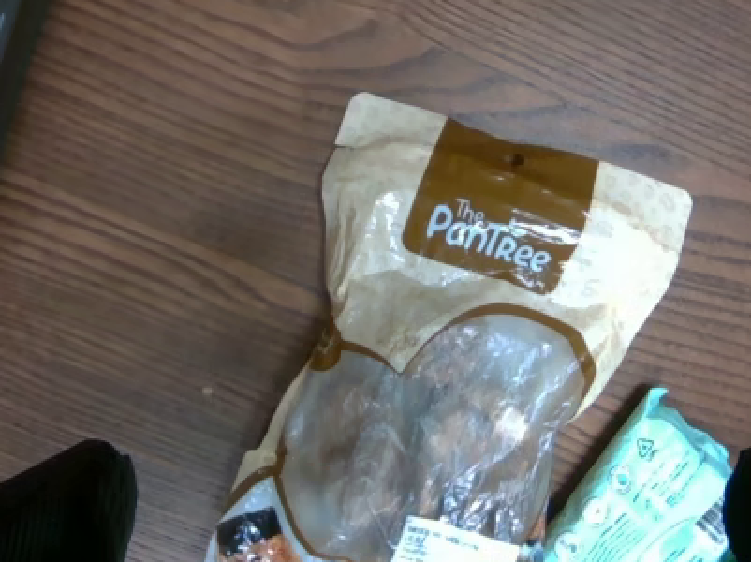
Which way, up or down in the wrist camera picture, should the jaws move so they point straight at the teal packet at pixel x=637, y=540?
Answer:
Down.
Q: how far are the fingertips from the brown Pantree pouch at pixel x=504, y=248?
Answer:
16.4cm.
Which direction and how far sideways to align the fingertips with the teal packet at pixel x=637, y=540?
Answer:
Right: 9.7cm.
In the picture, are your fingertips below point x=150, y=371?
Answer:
Yes.
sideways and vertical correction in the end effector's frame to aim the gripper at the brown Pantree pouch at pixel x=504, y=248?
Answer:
Right: 3.5cm, down: 3.3cm.
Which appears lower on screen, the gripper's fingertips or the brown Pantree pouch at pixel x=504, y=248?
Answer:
The gripper's fingertips.
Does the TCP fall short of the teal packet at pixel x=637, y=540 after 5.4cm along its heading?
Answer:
Yes.
